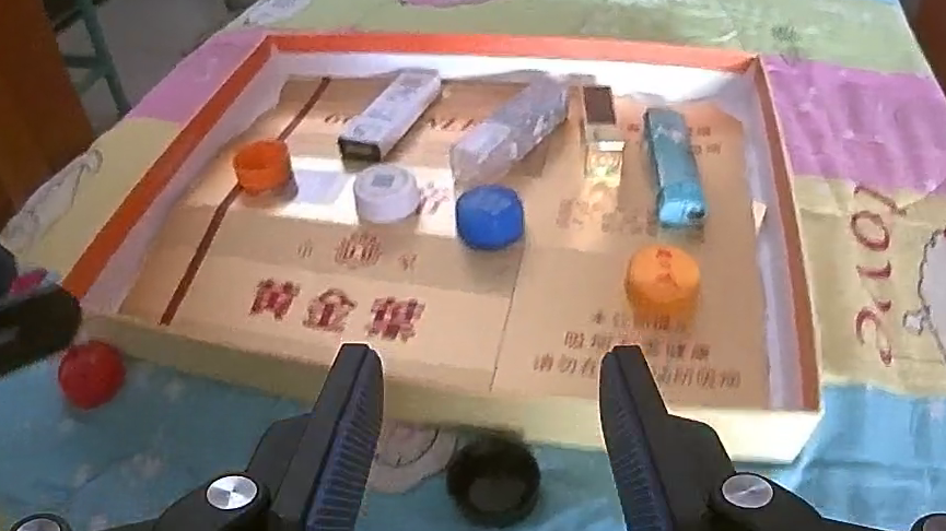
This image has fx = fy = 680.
In a swap of the black cap at (x=493, y=481) and the teal lighter at (x=670, y=169), is the teal lighter at (x=670, y=169)'s trip across the image toward the left or right?
left
Along the camera's left-right direction, which way would the gold lighter at (x=599, y=131) have to move to get farther from the open orange cap at (x=264, y=167): right or left?
right
Coming at the red cap at (x=91, y=372) from the side opposite the gold lighter at (x=599, y=131): is that the right or left in the camera image?
left
Does moving the orange lid rightward, as the camera sees it, eat into the gap between it and the white cap at (x=386, y=195)?
no
Suppose a straight sweep across the picture passes the open orange cap at (x=264, y=167) and then the orange lid. Does it end on the right or left side?
right
Rebuilding this photo as paper cutout layers, should the teal lighter at (x=670, y=169) be placed in front of the black cap at (x=493, y=481)?
no
